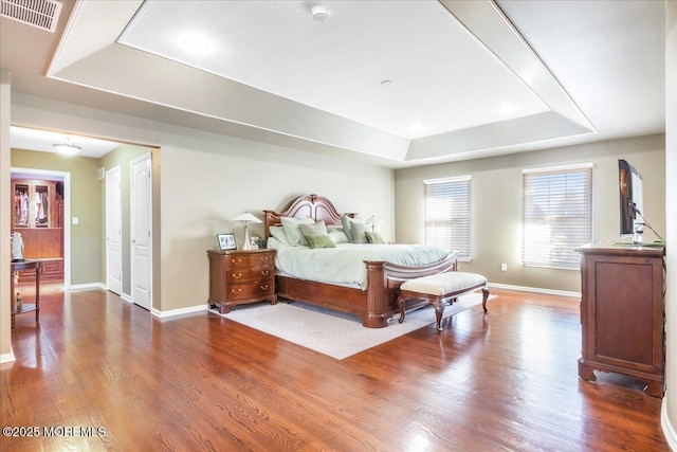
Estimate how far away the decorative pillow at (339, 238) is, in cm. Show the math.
Opposite edges: (328, 233), (349, 242)
True span ≈ 38.8 cm
Apparent span = √((349 − 328)² + (242 − 233)²) = 23 px
Focal length ≈ 350 px
Distance = focal length × true span ÷ apparent span = 350 × 38.8 ÷ 23 = 590.4 cm
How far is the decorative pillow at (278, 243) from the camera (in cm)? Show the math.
Opposite edges: (266, 241), (290, 247)
True span ≈ 35.8 cm
Apparent span = √((290 − 266)² + (247 − 241)²) = 25 px
Distance = focal length × true span ÷ apparent span = 350 × 35.8 ÷ 25 = 501.2 cm
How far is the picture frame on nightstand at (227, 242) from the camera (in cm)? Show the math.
Opposite edges: (217, 241), (236, 241)
True span ≈ 26.0 cm
Apparent span = 236 − 217 = 19 px
Distance = focal length × true span ÷ apparent span = 350 × 26.0 ÷ 19 = 478.9 cm
